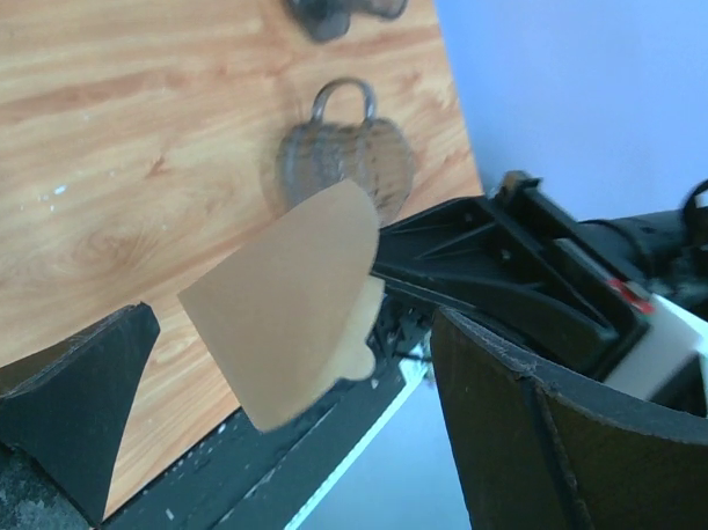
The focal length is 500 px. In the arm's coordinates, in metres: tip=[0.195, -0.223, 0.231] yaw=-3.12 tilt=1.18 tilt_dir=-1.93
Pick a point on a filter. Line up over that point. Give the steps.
Filter: pixel (289, 303)
Spot straight below the gripper: (46, 318)
Offset right in the picture ≈ 0.041 m
Offset up in the picture ≈ 0.006 m
Picture right, in the arm's axes = (cos(yaw), sin(yaw)) = (cos(-3.12), sin(-3.12)) = (-1.000, -0.022)
Picture up, in the arm's axes = (-sin(yaw), cos(yaw)) = (0.022, -1.000)
Move = offset right * picture right + offset up * picture up = 0.041 * (-1.000, -0.022) + 0.006 * (0.022, -1.000) = (-0.041, -0.007) m
New position = tip + move = (0.195, -0.223) + (-0.041, -0.007) = (0.154, -0.230) m
Length of the move = sqrt((-0.041)^2 + (-0.007)^2) = 0.042 m
Lined up before moving (within 0.02 m)? 0.042 >= 0.02, so no
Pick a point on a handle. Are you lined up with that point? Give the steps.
Handle: pixel (319, 101)
Spot straight below the gripper: (46, 318)
Offset right in the picture ≈ 0.220 m
Offset up in the picture ≈ 0.207 m
Picture right, in the arm's axes = (cos(yaw), sin(yaw)) = (cos(-3.12), sin(-3.12)) = (-1.000, -0.022)
Picture up, in the arm's axes = (-sin(yaw), cos(yaw)) = (0.022, -1.000)
Move = offset right * picture right + offset up * picture up = 0.220 * (-1.000, -0.022) + 0.207 * (0.022, -1.000) = (-0.215, -0.212) m
New position = tip + move = (0.195, -0.223) + (-0.215, -0.212) = (-0.020, -0.435) m
Length of the move = sqrt((-0.215)^2 + (-0.212)^2) = 0.302 m
Lined up (within 0.02 m)? 0.302 >= 0.02, so no
